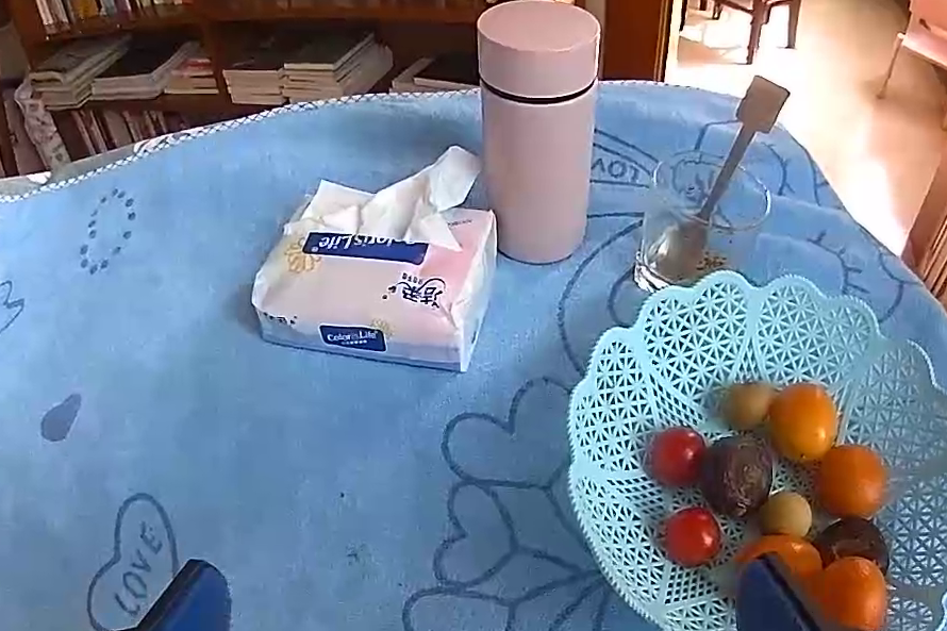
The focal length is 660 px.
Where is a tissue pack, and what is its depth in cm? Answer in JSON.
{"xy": [337, 294], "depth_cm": 34.7}
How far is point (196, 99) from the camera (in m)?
1.429
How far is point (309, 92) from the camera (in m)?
1.322
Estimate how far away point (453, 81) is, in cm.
136.5
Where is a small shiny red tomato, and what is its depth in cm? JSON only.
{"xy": [692, 533], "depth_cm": 28.7}
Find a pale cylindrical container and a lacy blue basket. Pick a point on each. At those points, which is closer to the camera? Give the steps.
Pale cylindrical container: pixel (538, 48), depth ≈ 28.8 cm
Lacy blue basket: pixel (721, 332), depth ≈ 34.1 cm
Comparison: 28.8 < 34.1
Closer to the camera: pale cylindrical container
